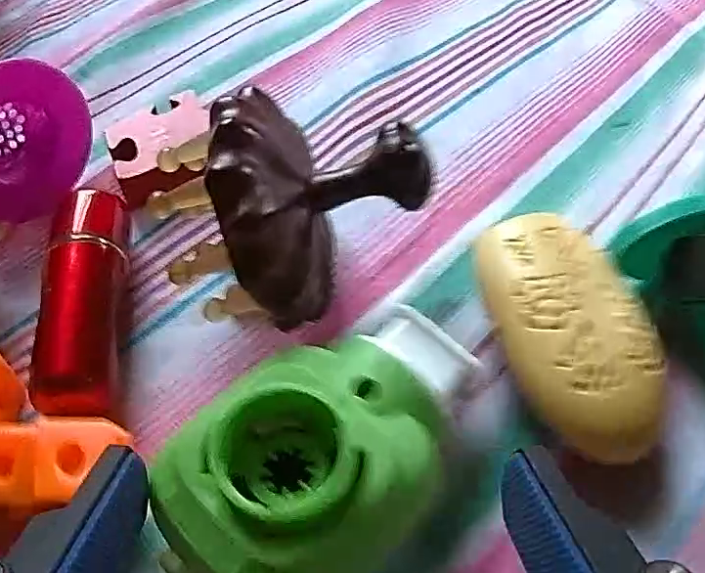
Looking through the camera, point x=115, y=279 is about 0.167 meters away.
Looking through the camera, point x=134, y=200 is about 0.198 meters away.
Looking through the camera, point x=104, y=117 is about 0.225 meters away.
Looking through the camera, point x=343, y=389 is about 0.126 meters away.
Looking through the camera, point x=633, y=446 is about 0.134 meters away.
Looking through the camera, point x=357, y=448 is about 0.116 meters away.
